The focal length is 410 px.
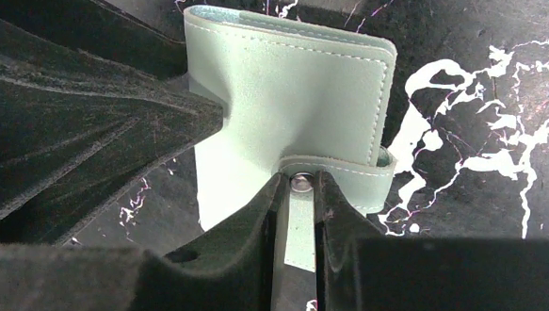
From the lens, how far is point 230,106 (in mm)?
150

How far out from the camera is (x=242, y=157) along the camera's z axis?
16.3 cm

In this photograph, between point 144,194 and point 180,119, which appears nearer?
point 180,119

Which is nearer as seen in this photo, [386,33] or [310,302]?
[386,33]

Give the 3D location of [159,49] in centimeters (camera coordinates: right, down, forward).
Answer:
(-4.1, -3.8, 15.0)

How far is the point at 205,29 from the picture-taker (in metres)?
0.138

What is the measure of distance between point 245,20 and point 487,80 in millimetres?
83

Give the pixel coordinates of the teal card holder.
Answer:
[288, 104]

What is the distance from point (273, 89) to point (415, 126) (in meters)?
0.054

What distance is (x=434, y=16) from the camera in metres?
0.122

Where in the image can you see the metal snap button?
(302, 181)

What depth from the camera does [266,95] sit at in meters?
0.142

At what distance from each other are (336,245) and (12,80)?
6.7 centimetres

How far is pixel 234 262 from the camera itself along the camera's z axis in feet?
0.218

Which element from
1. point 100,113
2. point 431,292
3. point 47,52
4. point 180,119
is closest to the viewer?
point 431,292

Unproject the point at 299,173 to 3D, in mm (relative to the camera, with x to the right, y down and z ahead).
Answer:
(10, 7, 153)

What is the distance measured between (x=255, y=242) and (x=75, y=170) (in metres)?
0.063

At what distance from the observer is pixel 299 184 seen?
0.155 meters

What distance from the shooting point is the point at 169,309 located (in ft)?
0.149
